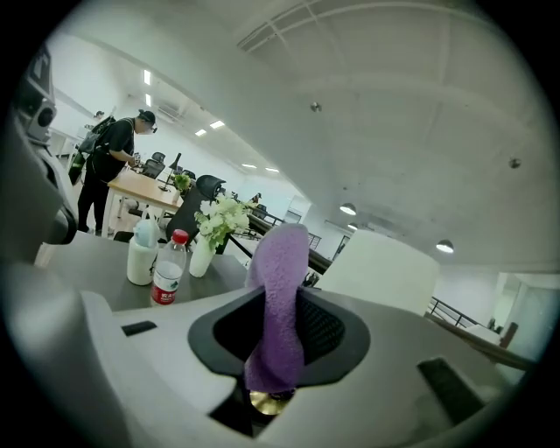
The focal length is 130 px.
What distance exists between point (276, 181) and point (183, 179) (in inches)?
213.56

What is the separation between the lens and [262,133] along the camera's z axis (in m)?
2.48

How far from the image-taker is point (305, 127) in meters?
2.69

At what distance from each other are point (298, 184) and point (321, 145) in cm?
142.1

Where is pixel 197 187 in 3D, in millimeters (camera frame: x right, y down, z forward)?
(-727, -289, 1019)

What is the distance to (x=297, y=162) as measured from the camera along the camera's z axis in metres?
3.46

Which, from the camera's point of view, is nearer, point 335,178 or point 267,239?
point 267,239

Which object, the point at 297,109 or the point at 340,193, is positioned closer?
the point at 297,109

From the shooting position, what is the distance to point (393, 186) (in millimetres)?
3049

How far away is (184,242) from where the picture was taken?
0.24 meters

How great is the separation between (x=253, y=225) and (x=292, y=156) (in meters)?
2.99

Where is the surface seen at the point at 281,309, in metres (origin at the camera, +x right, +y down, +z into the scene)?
(0.000, 0.070, 0.093)

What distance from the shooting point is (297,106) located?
224.0 cm

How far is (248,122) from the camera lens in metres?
2.18

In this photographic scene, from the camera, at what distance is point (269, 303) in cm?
9.4

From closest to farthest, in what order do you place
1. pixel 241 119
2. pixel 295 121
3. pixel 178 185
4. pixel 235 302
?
pixel 235 302 < pixel 178 185 < pixel 241 119 < pixel 295 121

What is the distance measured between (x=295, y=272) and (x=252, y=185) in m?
7.00
